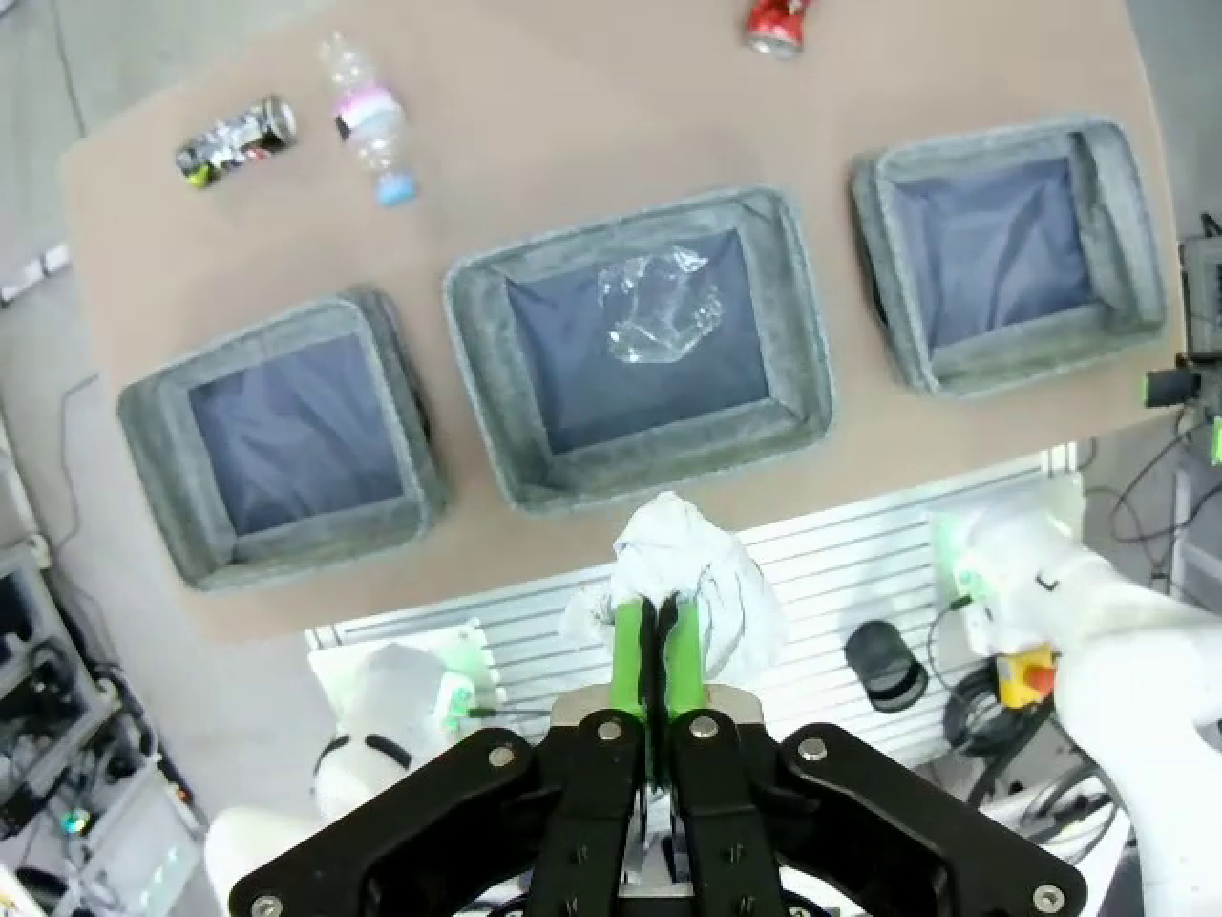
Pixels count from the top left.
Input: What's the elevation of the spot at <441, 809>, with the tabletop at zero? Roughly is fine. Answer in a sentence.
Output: Its height is 21 inches.
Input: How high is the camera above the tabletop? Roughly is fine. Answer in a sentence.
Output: The camera is at 24 inches.
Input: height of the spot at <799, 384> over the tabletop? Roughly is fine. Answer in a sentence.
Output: It's 1 inch up.
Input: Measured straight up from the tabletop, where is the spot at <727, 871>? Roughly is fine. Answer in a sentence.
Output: It's 22 inches up.
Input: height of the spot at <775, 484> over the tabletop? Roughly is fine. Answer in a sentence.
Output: Its height is 0 inches.
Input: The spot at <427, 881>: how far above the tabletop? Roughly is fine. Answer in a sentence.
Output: It's 22 inches up.
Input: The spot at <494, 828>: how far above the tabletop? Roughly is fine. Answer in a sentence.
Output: Its height is 21 inches.
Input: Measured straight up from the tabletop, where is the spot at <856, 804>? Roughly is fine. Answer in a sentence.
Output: It's 21 inches up.
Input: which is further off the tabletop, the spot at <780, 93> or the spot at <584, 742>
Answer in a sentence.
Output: The spot at <584, 742> is higher.
